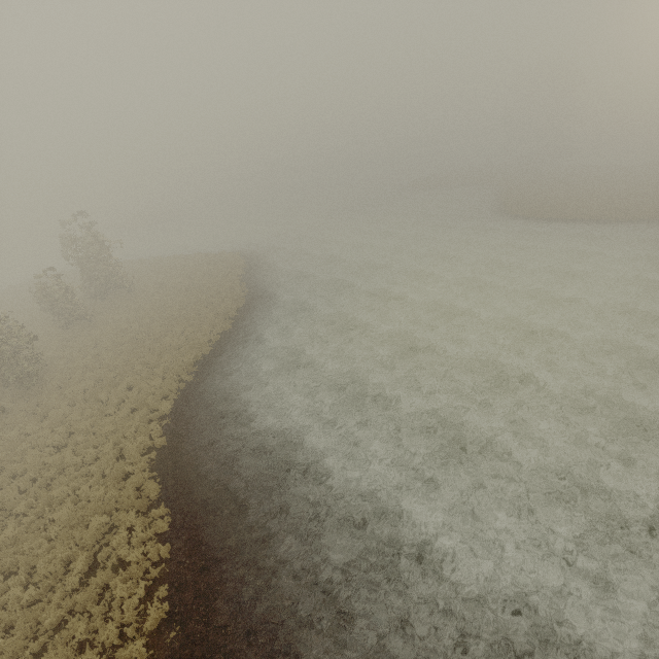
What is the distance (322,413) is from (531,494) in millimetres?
8849

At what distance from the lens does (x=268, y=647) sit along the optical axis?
28.7 ft

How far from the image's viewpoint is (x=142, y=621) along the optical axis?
31.2 feet

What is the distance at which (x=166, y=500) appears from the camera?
12773 mm

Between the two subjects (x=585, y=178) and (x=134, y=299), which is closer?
(x=134, y=299)

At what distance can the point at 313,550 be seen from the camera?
1072cm

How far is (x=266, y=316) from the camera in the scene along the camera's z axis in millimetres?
25484

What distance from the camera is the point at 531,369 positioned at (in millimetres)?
17438

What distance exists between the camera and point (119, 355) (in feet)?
72.6

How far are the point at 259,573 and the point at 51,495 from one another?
30.8 feet

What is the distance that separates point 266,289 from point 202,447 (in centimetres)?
1758

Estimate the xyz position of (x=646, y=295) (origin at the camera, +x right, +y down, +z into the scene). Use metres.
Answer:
(21.56, -2.35, 22.44)

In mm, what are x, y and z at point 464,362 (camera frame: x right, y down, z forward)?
(7583, 1874, 18453)

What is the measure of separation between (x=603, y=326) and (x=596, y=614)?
1662 cm

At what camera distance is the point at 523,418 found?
48.0 feet

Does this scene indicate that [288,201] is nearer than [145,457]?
No

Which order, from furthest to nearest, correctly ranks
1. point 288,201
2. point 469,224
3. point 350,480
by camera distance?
point 288,201, point 469,224, point 350,480

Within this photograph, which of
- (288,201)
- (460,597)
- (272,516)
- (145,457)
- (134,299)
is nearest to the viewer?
(460,597)

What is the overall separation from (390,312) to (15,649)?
886 inches

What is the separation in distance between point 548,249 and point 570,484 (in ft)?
86.7

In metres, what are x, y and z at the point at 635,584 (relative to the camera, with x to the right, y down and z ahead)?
(8.51, 7.08, 9.16)

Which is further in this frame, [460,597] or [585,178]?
[585,178]
